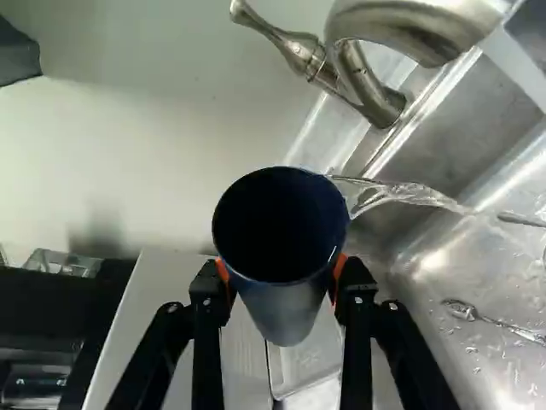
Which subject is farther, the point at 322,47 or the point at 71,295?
the point at 71,295

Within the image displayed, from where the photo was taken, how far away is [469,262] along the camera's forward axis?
1.178 ft

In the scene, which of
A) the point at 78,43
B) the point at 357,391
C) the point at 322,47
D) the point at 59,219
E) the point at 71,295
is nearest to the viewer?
the point at 357,391

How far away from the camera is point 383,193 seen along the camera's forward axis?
0.340 meters

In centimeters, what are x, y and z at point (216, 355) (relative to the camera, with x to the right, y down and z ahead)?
(-3.0, 6.6, 9.5)

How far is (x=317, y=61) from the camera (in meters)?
0.250

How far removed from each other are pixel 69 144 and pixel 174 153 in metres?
0.185

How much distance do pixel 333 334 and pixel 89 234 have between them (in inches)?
24.57

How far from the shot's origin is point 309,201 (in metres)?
0.135

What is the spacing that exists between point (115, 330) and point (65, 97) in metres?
0.403

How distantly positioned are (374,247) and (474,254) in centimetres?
16.6

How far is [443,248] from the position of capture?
1.294 feet

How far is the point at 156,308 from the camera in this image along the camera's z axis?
39.7 cm

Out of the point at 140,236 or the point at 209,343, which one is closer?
the point at 209,343

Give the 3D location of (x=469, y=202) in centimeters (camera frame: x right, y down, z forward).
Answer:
(34.3, -2.1, 36.2)

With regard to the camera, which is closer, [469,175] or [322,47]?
[322,47]

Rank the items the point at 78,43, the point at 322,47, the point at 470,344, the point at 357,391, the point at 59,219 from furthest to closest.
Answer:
the point at 59,219 > the point at 470,344 > the point at 78,43 > the point at 322,47 > the point at 357,391

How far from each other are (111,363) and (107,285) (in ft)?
0.524

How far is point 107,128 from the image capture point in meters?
0.369

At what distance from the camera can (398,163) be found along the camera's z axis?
0.326 meters

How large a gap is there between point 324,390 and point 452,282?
0.973 ft

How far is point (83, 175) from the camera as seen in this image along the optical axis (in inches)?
16.45

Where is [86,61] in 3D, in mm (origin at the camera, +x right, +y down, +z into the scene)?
(-299, -235, 302)
